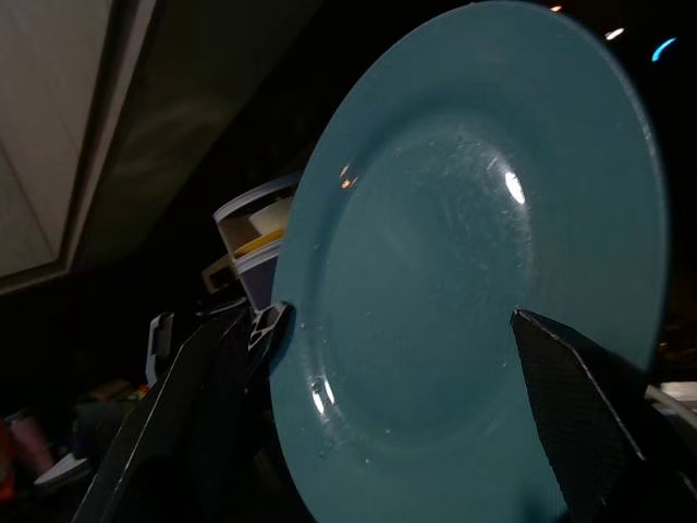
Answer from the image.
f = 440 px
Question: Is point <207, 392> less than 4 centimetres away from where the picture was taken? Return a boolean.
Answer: False

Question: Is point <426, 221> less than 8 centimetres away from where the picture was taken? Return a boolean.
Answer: False

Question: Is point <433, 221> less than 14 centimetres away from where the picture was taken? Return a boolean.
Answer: False

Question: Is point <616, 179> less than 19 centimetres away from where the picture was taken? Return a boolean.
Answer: True

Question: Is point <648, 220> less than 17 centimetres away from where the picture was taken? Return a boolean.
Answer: True

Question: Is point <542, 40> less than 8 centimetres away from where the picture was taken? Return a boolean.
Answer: False

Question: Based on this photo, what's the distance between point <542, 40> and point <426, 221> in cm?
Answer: 7.7 centimetres

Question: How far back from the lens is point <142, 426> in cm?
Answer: 6.8 centimetres

